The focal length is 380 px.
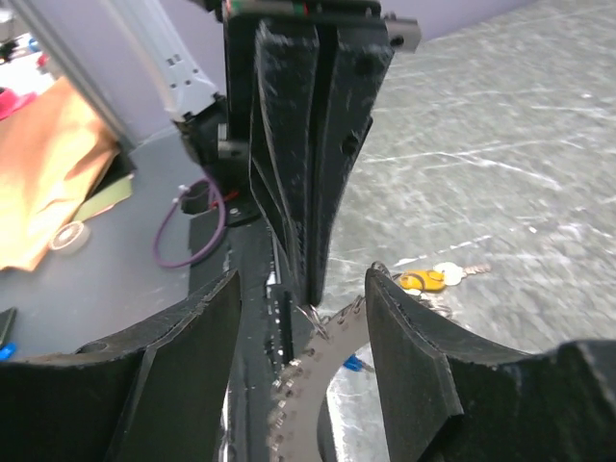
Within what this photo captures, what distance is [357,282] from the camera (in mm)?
428

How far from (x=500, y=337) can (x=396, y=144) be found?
32.5 cm

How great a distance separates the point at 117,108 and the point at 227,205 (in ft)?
1.320

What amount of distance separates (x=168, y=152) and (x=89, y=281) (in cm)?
30.7

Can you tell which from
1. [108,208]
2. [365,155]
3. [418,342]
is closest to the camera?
[418,342]

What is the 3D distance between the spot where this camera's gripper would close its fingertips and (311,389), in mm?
71

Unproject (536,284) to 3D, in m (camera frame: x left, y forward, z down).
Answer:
(-0.215, 0.365, 0.054)

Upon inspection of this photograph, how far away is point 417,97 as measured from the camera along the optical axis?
2.087 ft

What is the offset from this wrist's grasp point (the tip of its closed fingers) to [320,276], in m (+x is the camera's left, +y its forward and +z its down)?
(-0.008, 0.030, 0.004)

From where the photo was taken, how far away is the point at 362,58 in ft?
0.456

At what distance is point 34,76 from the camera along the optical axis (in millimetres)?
1355

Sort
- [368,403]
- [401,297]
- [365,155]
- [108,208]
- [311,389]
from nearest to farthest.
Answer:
1. [401,297]
2. [311,389]
3. [368,403]
4. [365,155]
5. [108,208]

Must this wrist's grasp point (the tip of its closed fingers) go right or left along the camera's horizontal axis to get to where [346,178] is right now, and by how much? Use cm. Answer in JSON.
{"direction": "right", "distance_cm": 2.0}

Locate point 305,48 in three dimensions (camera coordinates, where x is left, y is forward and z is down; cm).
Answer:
(0.3, 13.4, -6.4)

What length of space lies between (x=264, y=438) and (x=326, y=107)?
0.313 m

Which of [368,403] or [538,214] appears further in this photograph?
[538,214]

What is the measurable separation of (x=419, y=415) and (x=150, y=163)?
0.784 m

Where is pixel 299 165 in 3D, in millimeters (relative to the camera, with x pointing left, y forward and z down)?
(7, 161, -27)

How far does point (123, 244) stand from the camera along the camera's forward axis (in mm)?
600

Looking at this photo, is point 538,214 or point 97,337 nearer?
point 538,214

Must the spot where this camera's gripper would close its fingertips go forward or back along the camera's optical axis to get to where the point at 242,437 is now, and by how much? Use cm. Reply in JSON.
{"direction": "forward", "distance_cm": 20.0}

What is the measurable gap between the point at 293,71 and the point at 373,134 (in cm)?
48.5

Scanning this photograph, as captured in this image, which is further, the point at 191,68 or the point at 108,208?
the point at 108,208

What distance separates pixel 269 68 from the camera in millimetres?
137

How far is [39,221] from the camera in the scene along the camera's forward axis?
2.206 feet

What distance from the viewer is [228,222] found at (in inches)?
21.72

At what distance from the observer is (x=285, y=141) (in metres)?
0.156
